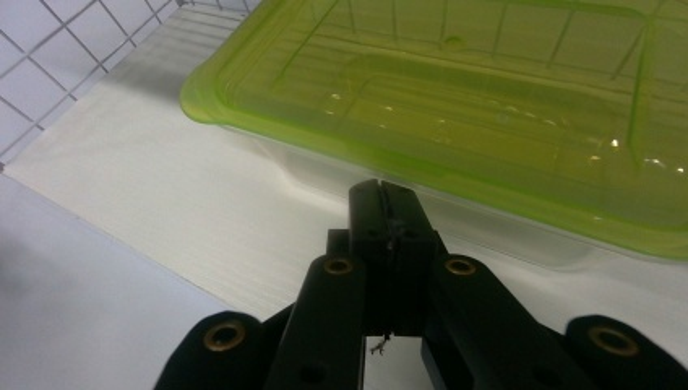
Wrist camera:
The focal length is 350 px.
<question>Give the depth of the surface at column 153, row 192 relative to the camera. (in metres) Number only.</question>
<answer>0.162</answer>
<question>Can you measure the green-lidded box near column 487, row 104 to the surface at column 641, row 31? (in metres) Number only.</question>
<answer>0.069</answer>
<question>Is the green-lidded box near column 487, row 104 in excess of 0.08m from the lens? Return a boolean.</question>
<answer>true</answer>
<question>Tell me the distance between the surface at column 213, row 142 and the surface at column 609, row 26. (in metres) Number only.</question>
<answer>0.186</answer>
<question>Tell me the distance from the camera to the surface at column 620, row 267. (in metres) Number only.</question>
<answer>0.113</answer>
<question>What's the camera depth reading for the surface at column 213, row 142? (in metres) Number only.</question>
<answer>0.172</answer>
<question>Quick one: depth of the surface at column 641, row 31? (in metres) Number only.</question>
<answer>0.149</answer>
